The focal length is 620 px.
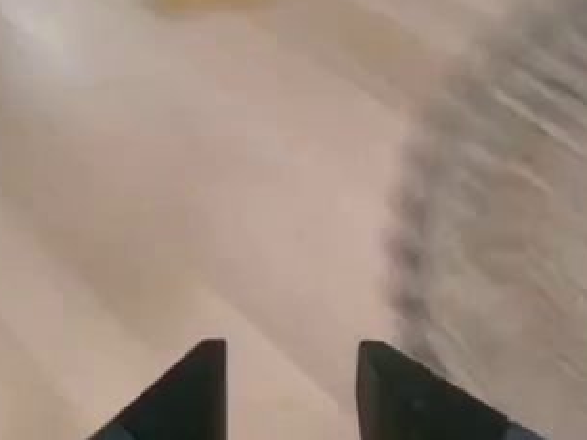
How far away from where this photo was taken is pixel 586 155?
0.32m

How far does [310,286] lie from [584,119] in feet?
0.53

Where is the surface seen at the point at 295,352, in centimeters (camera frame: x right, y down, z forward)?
(0.0, 6.6, 30.6)

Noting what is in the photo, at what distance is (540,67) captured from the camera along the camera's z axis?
1.134 feet

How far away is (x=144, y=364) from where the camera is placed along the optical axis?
316 mm

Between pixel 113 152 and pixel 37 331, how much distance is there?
0.12 metres

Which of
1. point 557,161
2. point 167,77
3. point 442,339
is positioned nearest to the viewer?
point 442,339

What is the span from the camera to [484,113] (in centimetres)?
34.0

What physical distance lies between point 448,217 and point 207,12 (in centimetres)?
20.7

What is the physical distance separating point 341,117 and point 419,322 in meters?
0.12

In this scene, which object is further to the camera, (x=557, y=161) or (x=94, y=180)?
(x=94, y=180)

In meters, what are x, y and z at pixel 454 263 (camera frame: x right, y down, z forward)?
(0.078, 0.022, 0.310)

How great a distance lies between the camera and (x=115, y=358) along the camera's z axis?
31.9 centimetres

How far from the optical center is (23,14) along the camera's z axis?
435 mm

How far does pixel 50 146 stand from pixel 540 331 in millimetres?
299

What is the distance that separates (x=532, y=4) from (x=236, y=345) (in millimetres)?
251

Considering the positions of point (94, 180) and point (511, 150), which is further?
point (94, 180)

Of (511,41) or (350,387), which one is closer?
(350,387)

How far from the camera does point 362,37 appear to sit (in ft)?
1.24

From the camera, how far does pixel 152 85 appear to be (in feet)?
1.28

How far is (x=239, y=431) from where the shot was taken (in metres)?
0.29

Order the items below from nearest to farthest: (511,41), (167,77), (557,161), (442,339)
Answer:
(442,339)
(557,161)
(511,41)
(167,77)

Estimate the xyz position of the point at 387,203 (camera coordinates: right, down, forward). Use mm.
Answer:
(48, -8, 332)
